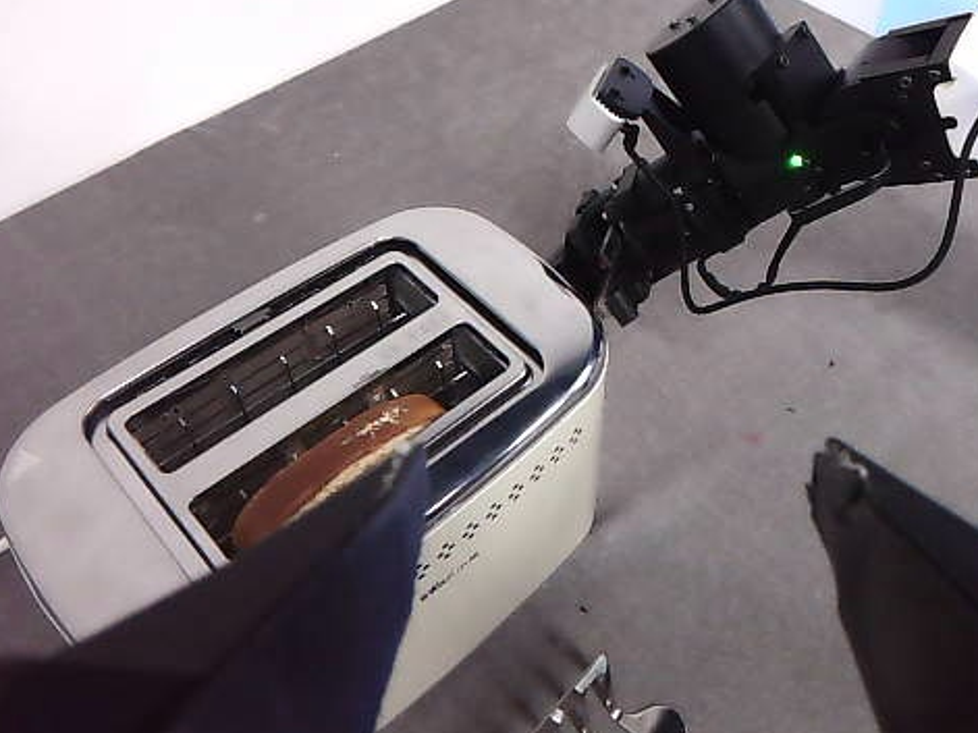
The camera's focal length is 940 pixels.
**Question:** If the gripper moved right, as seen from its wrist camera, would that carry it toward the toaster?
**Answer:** no

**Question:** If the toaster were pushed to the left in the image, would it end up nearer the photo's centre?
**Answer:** no

